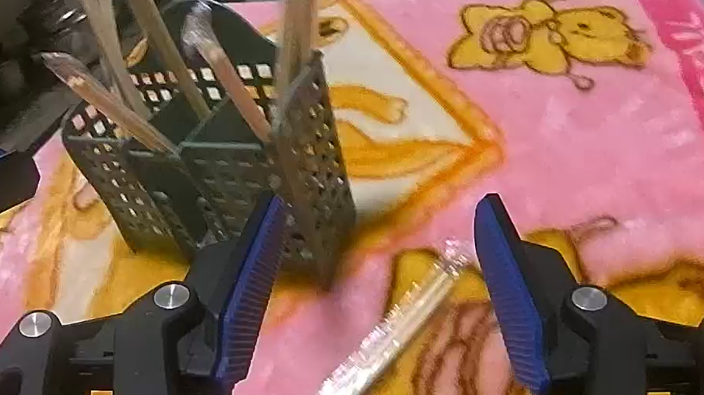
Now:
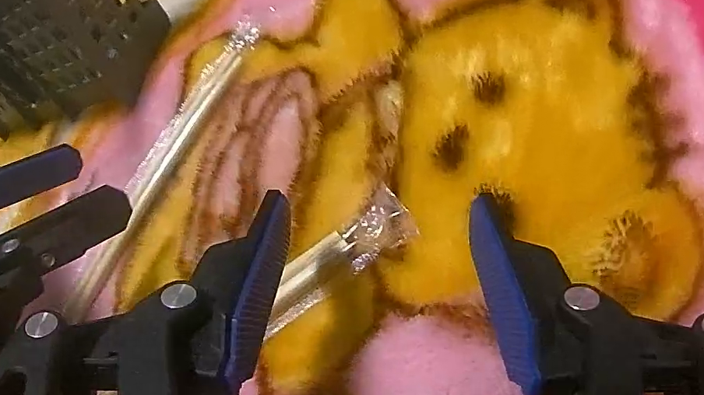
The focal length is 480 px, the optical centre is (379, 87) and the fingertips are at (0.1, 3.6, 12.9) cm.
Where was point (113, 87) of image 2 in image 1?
[318, 269]
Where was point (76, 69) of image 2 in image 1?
[284, 245]
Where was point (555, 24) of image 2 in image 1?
[682, 299]
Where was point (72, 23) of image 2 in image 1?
[303, 211]
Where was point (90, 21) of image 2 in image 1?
[315, 210]
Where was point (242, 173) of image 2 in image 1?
[461, 376]
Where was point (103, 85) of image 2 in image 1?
[310, 265]
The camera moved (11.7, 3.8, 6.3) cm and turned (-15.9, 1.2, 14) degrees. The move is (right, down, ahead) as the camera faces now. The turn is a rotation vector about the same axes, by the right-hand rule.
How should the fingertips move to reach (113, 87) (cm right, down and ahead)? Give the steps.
Same point in image 1: (318, 269)
Lens distortion: too large to triangulate
Estimated depth ~ 22.8 cm
Right of the camera ~ -14.2 cm
Down from the camera ~ 0.0 cm
Offset = (right, down, depth) - fingertips = (-14.2, 0.0, 22.8) - (0.1, 3.6, 12.9) = (-14.3, -3.6, 9.9) cm
Between the fingers? no
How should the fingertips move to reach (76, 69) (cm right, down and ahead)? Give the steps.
Same point in image 1: (284, 245)
Lens distortion: too large to triangulate
Estimated depth ~ 22.2 cm
Right of the camera ~ -16.4 cm
Down from the camera ~ -1.0 cm
Offset = (right, down, depth) - fingertips = (-16.4, -1.0, 22.2) - (0.1, 3.6, 12.9) = (-16.5, -4.6, 9.3) cm
Between the fingers? no
